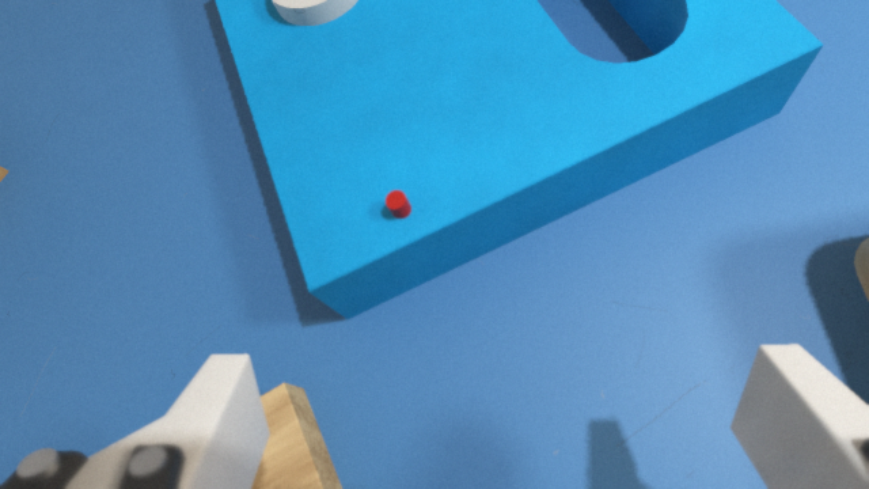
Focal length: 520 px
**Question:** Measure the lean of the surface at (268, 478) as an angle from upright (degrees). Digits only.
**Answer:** 90

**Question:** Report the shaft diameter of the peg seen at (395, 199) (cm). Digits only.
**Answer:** 0.6

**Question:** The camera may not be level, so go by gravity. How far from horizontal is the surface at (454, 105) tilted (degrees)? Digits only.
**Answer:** 0

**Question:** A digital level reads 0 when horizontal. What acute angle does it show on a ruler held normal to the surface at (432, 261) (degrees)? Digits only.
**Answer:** 0

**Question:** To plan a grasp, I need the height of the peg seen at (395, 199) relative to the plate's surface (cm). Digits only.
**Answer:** 0.7

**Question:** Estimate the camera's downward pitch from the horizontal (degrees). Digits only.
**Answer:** 64

